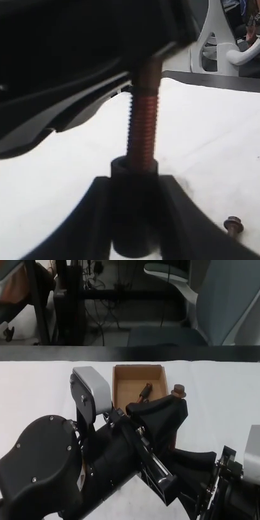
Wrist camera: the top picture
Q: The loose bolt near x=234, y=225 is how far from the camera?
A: 0.340 m.
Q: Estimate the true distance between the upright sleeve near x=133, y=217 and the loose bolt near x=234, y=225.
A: 0.269 m.
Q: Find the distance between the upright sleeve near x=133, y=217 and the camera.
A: 0.106 m.
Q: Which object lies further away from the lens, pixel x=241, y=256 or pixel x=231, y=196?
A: Pixel x=231, y=196.
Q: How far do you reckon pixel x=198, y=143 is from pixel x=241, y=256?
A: 0.460 m.
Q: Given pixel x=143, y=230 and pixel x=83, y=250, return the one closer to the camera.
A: Pixel x=83, y=250.
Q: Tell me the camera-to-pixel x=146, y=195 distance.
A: 0.106 m.
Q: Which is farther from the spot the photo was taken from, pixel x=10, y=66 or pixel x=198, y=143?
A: Pixel x=198, y=143.
